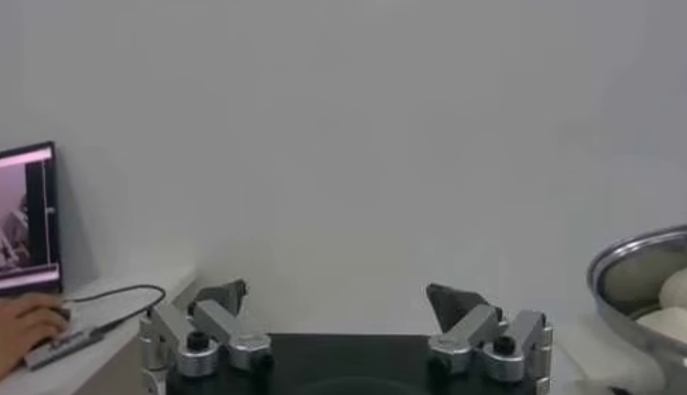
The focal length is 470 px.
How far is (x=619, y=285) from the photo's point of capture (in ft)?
1.581

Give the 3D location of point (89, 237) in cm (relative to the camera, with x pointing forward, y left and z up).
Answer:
(79.3, 44.5, -6.9)

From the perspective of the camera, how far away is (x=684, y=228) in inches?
19.59

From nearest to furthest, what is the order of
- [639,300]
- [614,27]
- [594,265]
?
[594,265] → [639,300] → [614,27]

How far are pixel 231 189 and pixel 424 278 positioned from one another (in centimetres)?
33.9

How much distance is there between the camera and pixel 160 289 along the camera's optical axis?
0.654 m

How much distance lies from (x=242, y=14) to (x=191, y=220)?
0.343 m

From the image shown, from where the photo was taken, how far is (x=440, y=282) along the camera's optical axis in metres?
0.733

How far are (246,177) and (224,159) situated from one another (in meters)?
0.048

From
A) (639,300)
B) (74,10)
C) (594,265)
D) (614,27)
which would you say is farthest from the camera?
(74,10)

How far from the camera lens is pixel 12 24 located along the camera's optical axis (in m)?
0.764

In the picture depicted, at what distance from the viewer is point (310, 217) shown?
745 mm

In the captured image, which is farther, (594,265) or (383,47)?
(383,47)

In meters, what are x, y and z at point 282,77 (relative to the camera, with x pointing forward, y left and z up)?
(0.725, 0.098, 0.189)

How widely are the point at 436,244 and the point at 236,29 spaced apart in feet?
1.509

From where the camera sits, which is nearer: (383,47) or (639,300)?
(639,300)

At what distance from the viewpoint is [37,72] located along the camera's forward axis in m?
0.769

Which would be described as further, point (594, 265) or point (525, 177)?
point (525, 177)

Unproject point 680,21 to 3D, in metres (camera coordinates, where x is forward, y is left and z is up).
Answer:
(0.654, -0.462, 0.241)

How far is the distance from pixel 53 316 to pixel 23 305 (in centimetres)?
3.5

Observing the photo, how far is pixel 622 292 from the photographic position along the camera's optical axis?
0.485 metres

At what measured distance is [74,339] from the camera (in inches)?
20.46

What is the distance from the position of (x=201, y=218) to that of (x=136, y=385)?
326 millimetres
